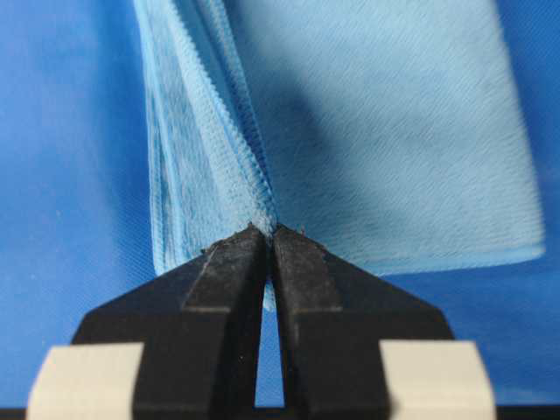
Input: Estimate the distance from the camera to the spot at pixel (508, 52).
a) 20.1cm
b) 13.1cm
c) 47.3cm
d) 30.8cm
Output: a
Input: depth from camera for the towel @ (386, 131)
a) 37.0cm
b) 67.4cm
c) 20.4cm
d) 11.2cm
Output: c
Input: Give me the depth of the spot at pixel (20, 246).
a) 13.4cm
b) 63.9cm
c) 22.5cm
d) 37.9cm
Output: c
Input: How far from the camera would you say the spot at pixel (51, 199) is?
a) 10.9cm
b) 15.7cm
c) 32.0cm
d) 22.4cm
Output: d
